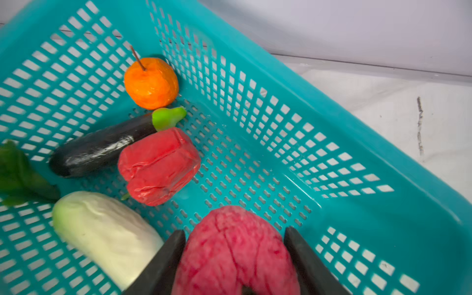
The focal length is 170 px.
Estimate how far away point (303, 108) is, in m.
0.117
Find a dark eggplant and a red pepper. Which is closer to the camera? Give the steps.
Dark eggplant: at (92, 152), depth ≈ 18.2 cm
Red pepper: at (159, 162), depth ≈ 16.1 cm
Depths: 16.1 < 18.2
Answer: red pepper
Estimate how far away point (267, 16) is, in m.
0.194
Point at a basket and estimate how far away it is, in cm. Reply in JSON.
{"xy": [294, 161], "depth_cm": 17.5}
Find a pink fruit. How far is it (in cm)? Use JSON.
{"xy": [235, 254], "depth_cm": 6.7}
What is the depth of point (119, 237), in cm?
15.7
